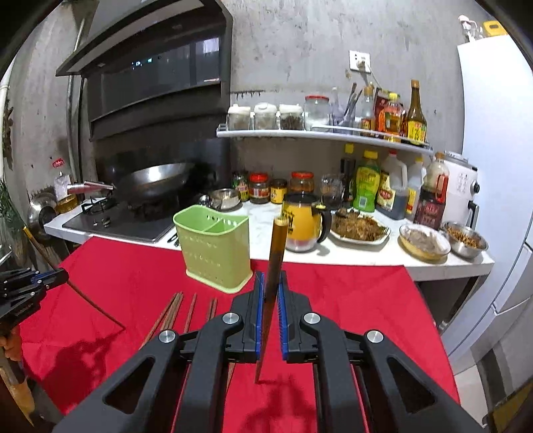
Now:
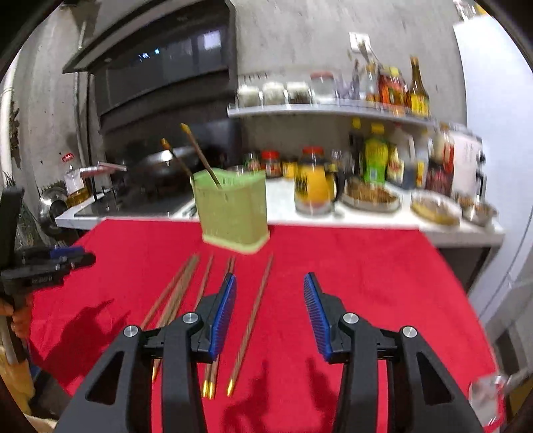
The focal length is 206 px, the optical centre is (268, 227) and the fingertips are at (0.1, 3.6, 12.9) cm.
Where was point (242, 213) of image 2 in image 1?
[223, 256]
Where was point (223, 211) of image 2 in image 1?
[205, 253]
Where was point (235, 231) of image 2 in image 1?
[217, 273]
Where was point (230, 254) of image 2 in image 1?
[213, 294]
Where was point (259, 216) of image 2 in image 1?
[241, 259]
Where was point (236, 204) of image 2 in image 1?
[218, 247]
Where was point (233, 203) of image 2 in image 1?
[214, 246]
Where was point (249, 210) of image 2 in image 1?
[231, 253]
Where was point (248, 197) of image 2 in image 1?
[230, 240]
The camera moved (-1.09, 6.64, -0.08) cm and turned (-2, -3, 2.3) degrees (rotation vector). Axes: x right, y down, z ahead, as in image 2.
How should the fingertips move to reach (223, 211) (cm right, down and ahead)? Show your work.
In image 1: (205, 253)
Lens distortion: small
Without the rotation = (205, 253) rotated by (2, 3, -2.3) degrees = (218, 248)
Disparity in y = 248 - 211 = 37 px
Pixels from centre = 248 - 227 = 21 px
Depth = (focal length · move down - pixels from centre · move ahead) / disparity = (206 · 6.64 - 21 · (-0.08)) / 37 = (1367.84 - (-1.68)) / 37 = 1369.52 / 37 = 37.0 cm
Right of the camera ≈ -8.3 cm
Down from the camera ≈ -2.9 cm
From the fingertips = (right, down, depth) - fingertips = (-8.3, -2.9, 37.0) - (0.1, 3.6, 12.9) = (-8.4, -6.5, 24.1) cm
Is that point where the fingertips would close? no
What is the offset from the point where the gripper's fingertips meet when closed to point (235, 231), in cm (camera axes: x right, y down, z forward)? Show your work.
In image 1: (217, 273)
Lens distortion: small
Without the rotation = (217, 273) rotated by (2, 3, -2.3) degrees = (230, 267)
Disparity in y = 267 - 231 = 36 px
Pixels from centre = 267 - 227 = 40 px
Depth = (focal length · move down - pixels from centre · move ahead) / disparity = (206 · 6.64 - 40 · (-0.08)) / 36 = (1367.84 - (-3.2)) / 36 = 1371.04 / 36 = 38.1 cm
Right of the camera ≈ -6.3 cm
Down from the camera ≈ 0.7 cm
From the fingertips = (right, down, depth) - fingertips = (-6.3, 0.7, 38.1) - (0.1, 3.6, 12.9) = (-6.4, -2.9, 25.2) cm
Is that point where the fingertips would close? no
